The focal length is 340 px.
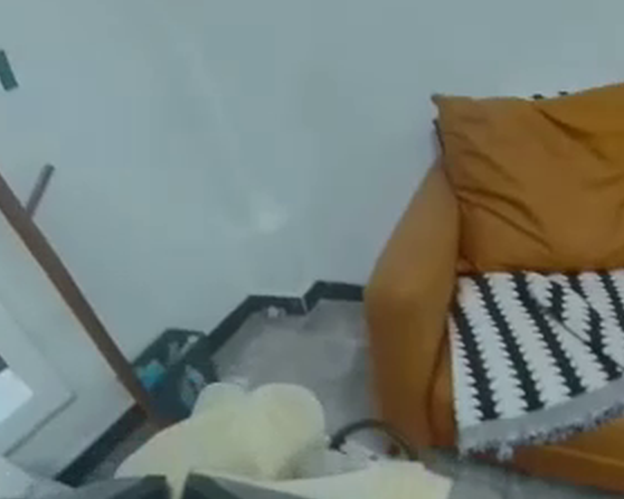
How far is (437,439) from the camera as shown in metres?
0.576

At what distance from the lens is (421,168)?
3.307 ft

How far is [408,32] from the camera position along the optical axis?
842 millimetres

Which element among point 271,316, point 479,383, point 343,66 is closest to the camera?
point 479,383

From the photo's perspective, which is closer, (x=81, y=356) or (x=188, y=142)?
(x=81, y=356)

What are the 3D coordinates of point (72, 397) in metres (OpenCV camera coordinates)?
(-0.667, 0.425, 0.737)

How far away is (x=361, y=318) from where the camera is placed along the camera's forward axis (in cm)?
126.2

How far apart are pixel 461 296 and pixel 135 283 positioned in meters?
0.870

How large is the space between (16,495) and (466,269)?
1022mm

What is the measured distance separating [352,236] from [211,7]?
0.853 metres

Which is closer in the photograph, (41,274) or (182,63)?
(41,274)

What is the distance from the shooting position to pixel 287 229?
1.283 meters

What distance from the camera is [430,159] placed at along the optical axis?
98.8 cm

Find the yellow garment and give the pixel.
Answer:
(222, 441)

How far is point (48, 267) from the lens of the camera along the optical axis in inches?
14.90

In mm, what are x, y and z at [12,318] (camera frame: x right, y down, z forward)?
(-743, 157, 611)

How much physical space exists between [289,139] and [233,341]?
76.6cm

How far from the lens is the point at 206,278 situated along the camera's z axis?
3.993 feet
